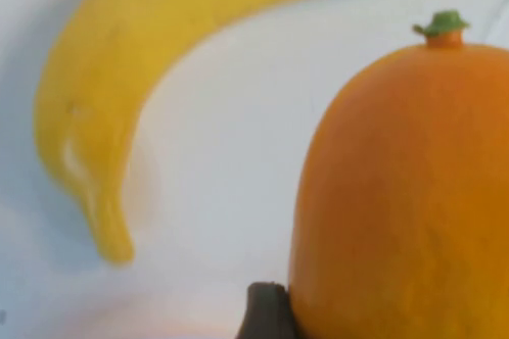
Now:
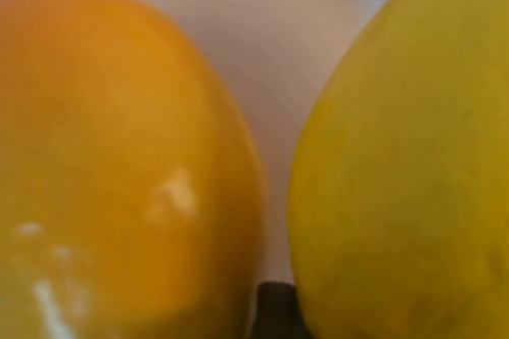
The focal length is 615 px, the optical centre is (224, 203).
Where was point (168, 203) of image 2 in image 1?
out of view
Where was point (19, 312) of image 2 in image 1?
out of view
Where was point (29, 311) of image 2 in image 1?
out of view
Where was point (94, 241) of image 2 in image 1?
out of view
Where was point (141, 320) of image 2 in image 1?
out of view
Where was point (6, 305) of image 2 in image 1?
out of view
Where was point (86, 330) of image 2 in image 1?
out of view
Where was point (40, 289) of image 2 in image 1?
out of view
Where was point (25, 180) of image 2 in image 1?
out of view
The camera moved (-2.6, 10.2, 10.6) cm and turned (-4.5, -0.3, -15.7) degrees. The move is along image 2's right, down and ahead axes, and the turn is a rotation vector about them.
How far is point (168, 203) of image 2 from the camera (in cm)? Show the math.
Match in image 1: out of view, so can't triangulate
Depth ≈ 11.2 cm
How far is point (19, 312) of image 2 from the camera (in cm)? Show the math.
Match in image 1: out of view, so can't triangulate
Depth ≈ 11.0 cm
